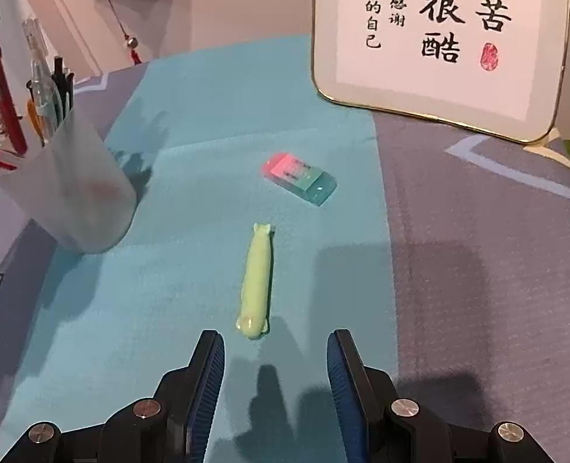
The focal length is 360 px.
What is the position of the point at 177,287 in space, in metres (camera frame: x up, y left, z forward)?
(-0.033, 0.065, 0.209)

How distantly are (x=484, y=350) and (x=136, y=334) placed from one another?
0.633 ft

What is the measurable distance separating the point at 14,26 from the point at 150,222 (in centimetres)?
62.5

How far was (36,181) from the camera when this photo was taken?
0.176 meters

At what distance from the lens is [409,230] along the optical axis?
201 mm

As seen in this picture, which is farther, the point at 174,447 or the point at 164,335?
the point at 164,335

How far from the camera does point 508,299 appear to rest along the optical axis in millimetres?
166

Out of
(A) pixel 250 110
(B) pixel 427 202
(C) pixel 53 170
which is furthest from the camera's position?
(A) pixel 250 110

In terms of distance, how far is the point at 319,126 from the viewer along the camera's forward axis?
0.265 meters

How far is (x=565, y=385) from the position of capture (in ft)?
0.432

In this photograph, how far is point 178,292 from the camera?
0.678 feet

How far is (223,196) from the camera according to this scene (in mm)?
243

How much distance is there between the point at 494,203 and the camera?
20.0 centimetres

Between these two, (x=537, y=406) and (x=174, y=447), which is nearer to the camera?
(x=174, y=447)

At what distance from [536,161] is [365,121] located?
5.24 inches

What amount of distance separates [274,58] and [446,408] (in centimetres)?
33.6

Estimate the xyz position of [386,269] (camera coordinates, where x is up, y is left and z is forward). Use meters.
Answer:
(-0.020, -0.056, 0.191)

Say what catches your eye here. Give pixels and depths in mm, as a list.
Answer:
- cup [74,192]: 198 mm
- knife [2,92]: 170 mm
